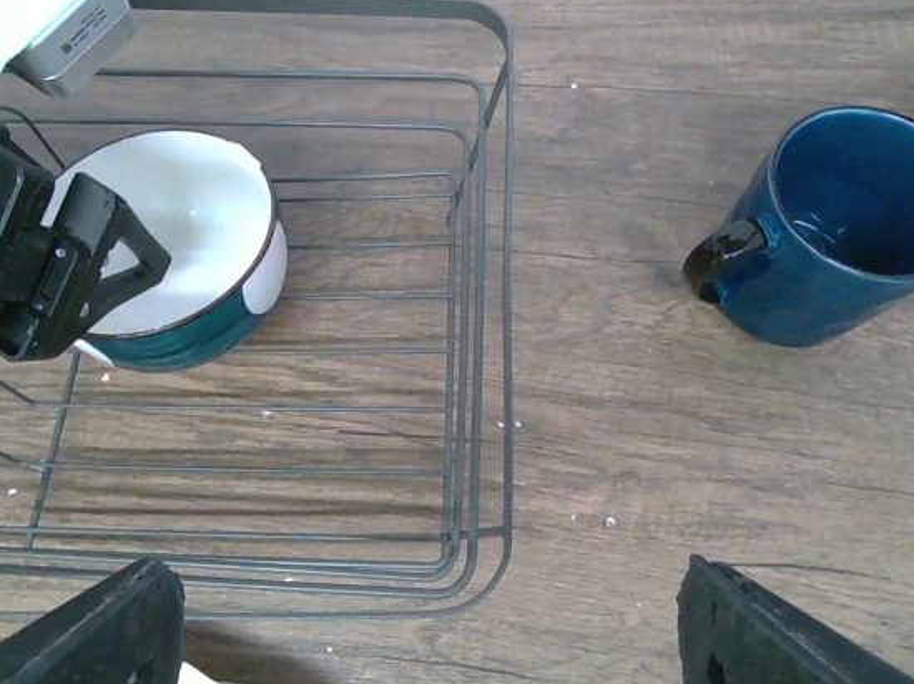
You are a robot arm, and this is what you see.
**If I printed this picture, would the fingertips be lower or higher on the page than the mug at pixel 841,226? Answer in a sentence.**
In the picture, the fingertips appear lower than the mug at pixel 841,226.

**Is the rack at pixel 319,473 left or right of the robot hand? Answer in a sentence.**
To bring the tool in line with the rack at pixel 319,473, nudge it left.

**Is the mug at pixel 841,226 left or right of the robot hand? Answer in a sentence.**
To bring the tool in line with the mug at pixel 841,226, nudge it right.

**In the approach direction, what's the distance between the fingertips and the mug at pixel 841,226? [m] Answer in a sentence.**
Projected onto the approach axis, the distance from the fingertips to the mug at pixel 841,226 comes to 0.27 m.

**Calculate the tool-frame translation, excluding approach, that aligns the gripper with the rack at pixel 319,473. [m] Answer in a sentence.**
Aligning the claw with the rack at pixel 319,473 in the gripper frame takes 0.05 m to the left and 0.11 m down.

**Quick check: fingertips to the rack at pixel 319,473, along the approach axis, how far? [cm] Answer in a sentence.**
The along-axis distance from the fingertips to the rack at pixel 319,473 works out to 20 cm.

